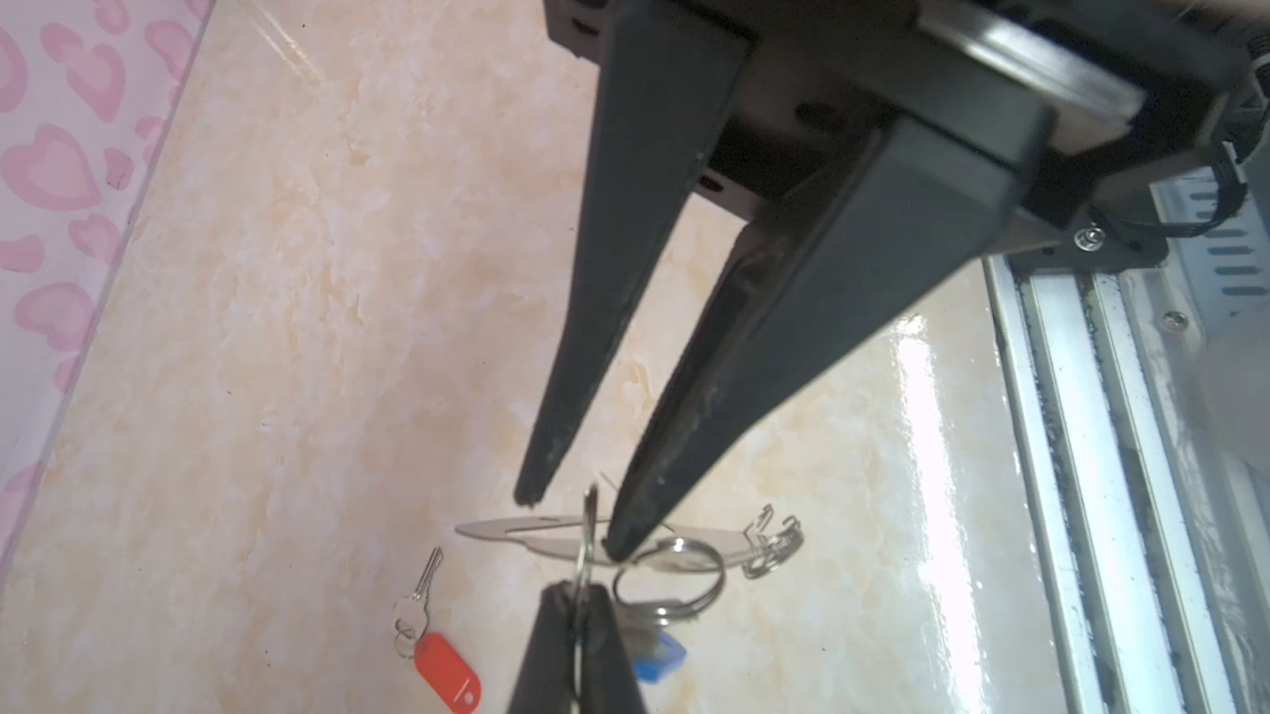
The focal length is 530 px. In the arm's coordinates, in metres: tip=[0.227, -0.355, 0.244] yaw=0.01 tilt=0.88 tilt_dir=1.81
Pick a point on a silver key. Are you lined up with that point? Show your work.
Silver key: pixel (411, 612)
Going straight down, the gripper lands at: (673, 563)
Error right in the picture ≈ -0.164 m
Error up in the picture ≈ -0.026 m
Picture right, in the arm's axes = (cos(yaw), sin(yaw)) = (cos(0.01), sin(0.01)) = (1.000, 0.010)
Picture up, in the arm's axes = (-sin(yaw), cos(yaw)) = (-0.010, 1.000)
Move = error right × picture right + error up × picture up = -0.164 × (1.000, 0.010) + (-0.026) × (-0.010, 1.000) = (-0.164, -0.028) m
Goal = tip + move = (0.227, -0.355) + (-0.164, -0.028) = (0.063, -0.383) m
Length of the move = √((-0.164)² + (-0.028)²) = 0.166 m
Lined up (within 0.02 m)? 0.166 ≥ 0.02, so no
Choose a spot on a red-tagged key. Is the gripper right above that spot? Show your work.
Red-tagged key: pixel (442, 668)
Going straight down, the gripper lands at: (673, 563)
Error right in the picture ≈ -0.139 m
Error up in the picture ≈ -0.054 m
Picture right, in the arm's axes = (cos(yaw), sin(yaw)) = (cos(0.01), sin(0.01)) = (1.000, 0.010)
Picture up, in the arm's axes = (-sin(yaw), cos(yaw)) = (-0.010, 1.000)
Move = error right × picture right + error up × picture up = -0.139 × (1.000, 0.010) + (-0.054) × (-0.010, 1.000) = (-0.138, -0.055) m
Goal = tip + move = (0.227, -0.355) + (-0.138, -0.055) = (0.089, -0.410) m
Length of the move = √((-0.138)² + (-0.055)²) = 0.149 m
Lined up (within 0.02 m)? 0.149 ≥ 0.02, so no
